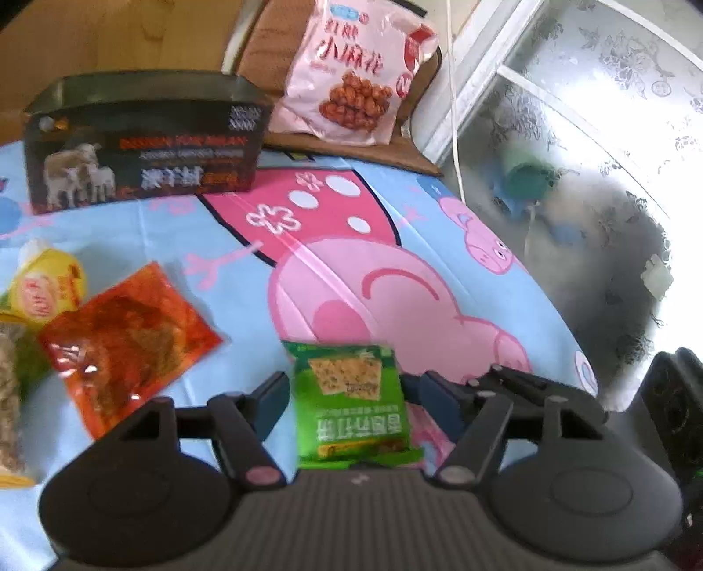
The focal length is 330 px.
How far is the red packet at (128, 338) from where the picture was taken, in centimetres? 13.1 centimetres.
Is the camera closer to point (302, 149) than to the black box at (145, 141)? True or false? False.
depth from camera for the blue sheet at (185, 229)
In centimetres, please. 20.5 centimetres.
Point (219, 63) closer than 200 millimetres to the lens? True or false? False.
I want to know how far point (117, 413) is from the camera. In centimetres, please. 11.2 centimetres.
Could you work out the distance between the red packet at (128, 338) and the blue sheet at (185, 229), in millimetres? 102 millimetres.
